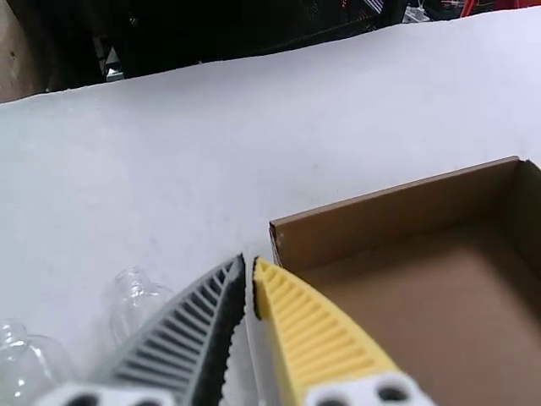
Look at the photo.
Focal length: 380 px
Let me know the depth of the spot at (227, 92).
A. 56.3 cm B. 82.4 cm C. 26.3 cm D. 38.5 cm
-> D. 38.5 cm
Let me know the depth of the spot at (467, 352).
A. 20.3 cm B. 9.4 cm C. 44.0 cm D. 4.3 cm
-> A. 20.3 cm
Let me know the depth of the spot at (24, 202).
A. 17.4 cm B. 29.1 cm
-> B. 29.1 cm
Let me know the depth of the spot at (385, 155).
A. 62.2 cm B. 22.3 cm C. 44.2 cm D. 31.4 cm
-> D. 31.4 cm
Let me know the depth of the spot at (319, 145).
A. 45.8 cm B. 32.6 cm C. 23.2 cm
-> B. 32.6 cm
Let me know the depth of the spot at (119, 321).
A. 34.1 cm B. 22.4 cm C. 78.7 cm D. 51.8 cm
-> B. 22.4 cm
